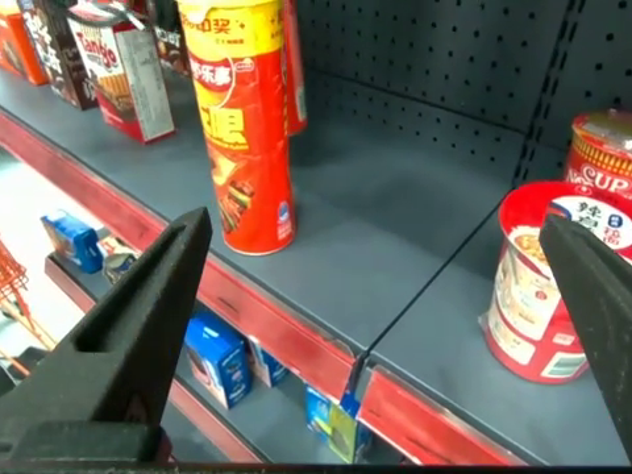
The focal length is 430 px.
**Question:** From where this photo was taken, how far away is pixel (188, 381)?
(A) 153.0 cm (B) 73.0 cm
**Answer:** B

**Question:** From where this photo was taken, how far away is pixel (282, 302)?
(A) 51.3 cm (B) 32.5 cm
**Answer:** B

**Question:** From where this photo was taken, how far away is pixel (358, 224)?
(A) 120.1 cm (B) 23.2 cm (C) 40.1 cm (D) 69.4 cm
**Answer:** C

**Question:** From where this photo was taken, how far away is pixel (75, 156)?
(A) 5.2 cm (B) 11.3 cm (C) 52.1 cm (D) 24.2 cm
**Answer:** C

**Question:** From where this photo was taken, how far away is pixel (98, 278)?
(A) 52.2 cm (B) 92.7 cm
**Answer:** B

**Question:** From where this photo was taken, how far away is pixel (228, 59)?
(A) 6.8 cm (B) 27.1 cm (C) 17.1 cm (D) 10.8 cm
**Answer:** B

